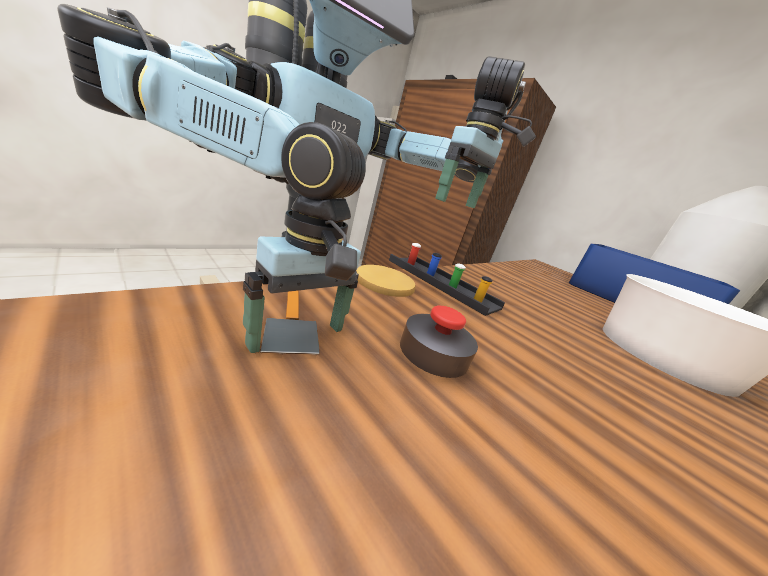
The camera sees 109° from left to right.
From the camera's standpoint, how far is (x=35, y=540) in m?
0.152

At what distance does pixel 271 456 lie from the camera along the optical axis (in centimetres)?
22.4

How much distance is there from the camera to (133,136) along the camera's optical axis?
197.1cm

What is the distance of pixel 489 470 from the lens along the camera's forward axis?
264 millimetres

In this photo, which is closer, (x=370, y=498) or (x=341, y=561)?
(x=341, y=561)

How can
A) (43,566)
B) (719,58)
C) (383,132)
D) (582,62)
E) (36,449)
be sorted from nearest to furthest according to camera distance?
1. (43,566)
2. (36,449)
3. (383,132)
4. (719,58)
5. (582,62)

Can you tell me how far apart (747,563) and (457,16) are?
12.479 feet

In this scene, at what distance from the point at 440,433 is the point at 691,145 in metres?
2.562

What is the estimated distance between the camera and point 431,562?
0.188 metres

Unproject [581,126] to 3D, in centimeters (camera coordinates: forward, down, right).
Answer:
(208.8, -122.7, 150.0)

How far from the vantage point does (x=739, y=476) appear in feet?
1.140

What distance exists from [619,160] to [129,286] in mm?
3453

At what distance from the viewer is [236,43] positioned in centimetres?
211.0

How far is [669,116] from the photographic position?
1.766m

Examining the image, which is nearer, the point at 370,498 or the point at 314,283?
the point at 370,498

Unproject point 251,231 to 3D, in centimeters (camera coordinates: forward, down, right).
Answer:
(282.1, -58.0, -136.0)

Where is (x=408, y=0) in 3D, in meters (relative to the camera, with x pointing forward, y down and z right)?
(0.642, -0.671, 0.057)

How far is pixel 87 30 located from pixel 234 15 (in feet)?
8.538

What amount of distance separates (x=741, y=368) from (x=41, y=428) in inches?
38.82

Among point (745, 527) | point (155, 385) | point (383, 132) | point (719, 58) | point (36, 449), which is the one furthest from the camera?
point (719, 58)

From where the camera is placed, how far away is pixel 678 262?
1418 mm

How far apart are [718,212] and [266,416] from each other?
6.789 feet
